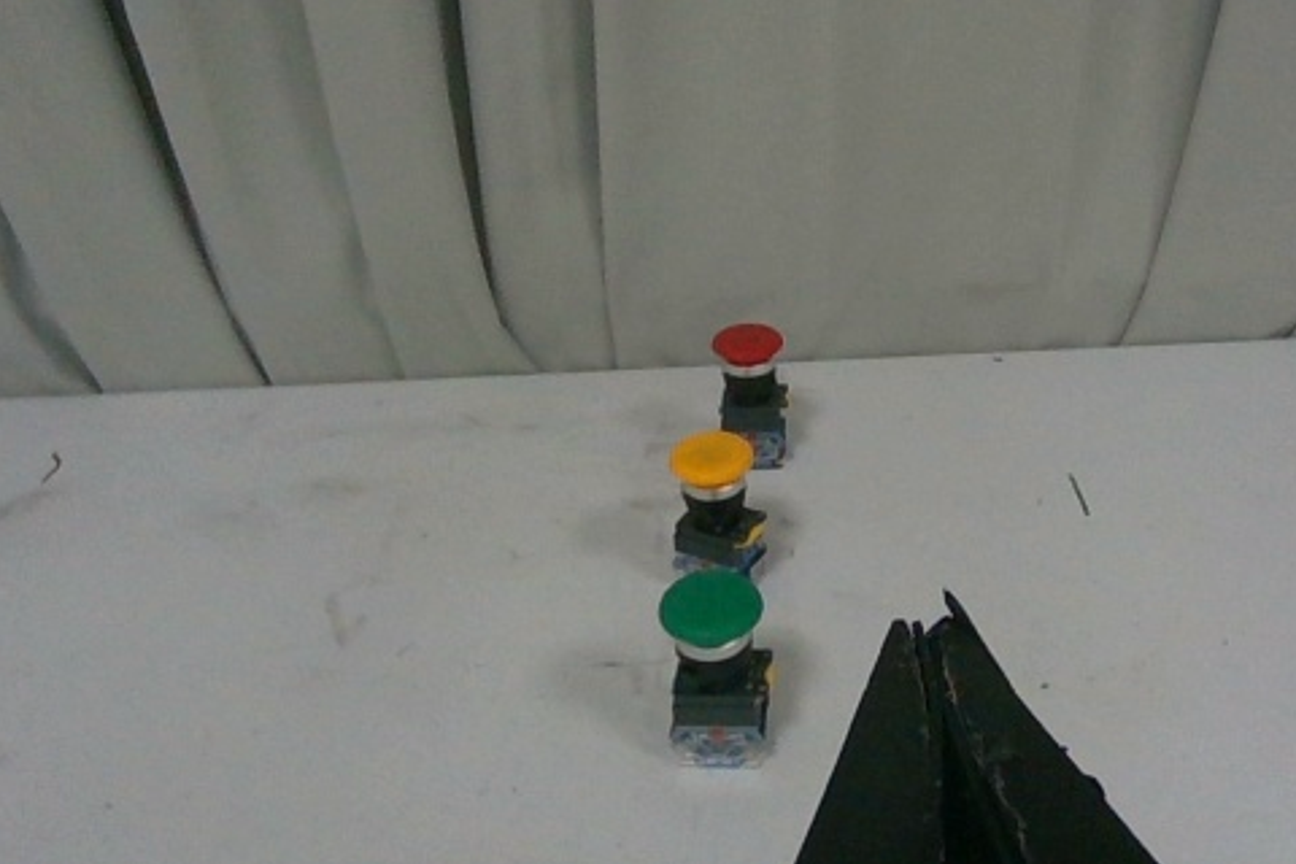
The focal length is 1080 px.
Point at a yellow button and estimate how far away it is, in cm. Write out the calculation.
Position in the image: (706, 460)
Opposite edges: (670, 459), (751, 459)
Size in pixels = 751 - 670 = 81 px
Actual size: about 3.6 cm
Distance from the camera = focal length * actual size / size in pixels = 1080 * 3.6 / 81 = 48.0 cm
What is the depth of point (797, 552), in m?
0.537
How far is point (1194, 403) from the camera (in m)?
0.648
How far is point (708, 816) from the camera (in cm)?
40.1
